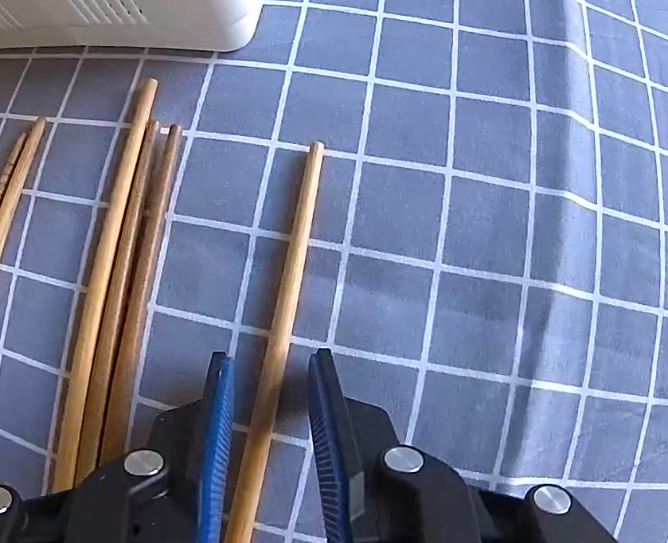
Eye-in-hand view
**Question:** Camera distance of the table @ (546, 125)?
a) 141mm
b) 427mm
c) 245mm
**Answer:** a

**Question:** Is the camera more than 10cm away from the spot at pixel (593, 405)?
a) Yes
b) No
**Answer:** a

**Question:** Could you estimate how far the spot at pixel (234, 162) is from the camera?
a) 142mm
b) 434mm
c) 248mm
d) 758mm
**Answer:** a

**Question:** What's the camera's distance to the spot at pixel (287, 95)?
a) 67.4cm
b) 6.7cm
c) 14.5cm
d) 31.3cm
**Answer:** c

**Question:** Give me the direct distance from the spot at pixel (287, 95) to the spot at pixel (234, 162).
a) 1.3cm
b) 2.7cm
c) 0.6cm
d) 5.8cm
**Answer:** b

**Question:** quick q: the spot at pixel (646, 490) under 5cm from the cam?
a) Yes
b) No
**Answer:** b

